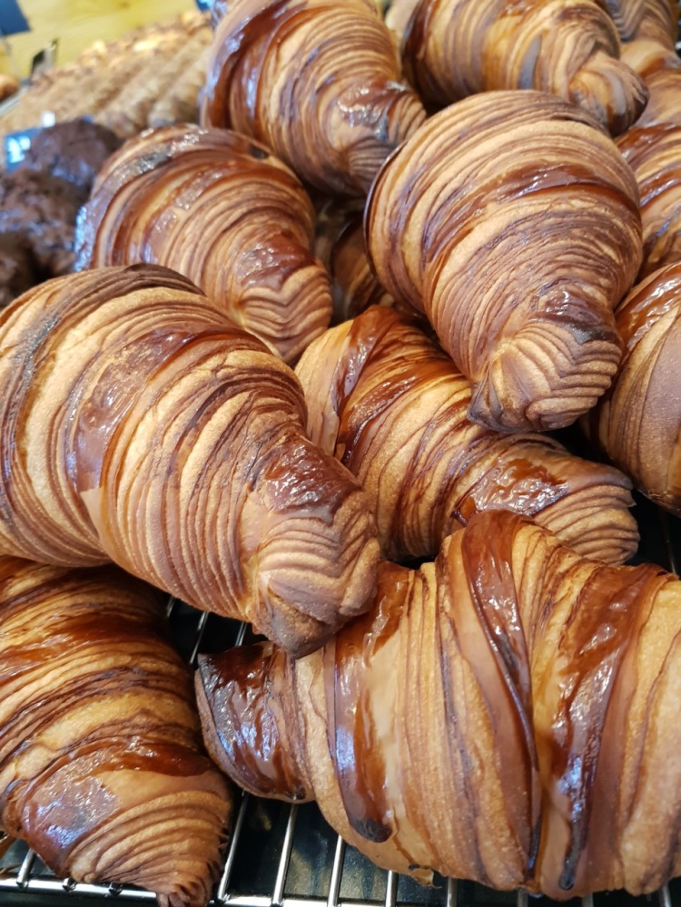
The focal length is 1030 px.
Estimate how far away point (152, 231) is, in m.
0.37
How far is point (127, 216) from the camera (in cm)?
37.3
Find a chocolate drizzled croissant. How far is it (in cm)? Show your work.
Pixel: (444, 449)
Opposite edges: (300, 362), (629, 555)
Size in the image = √((629 - 300)² + (555 - 362)²) = 381 px
Real size ≈ 11.5 cm
Distance = focal length × real size / size in the image = 1030 × 11.5 / 381 = 31.1 cm
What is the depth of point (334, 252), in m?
0.41
